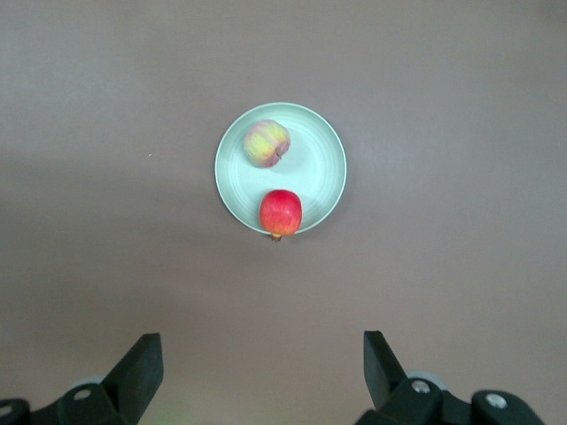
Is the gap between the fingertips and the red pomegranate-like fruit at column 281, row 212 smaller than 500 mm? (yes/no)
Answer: yes
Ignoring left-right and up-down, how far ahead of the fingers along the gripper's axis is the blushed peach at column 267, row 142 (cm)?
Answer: about 39.1 cm
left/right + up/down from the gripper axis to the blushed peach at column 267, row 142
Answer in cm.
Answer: left 1.5 cm, up 12.7 cm
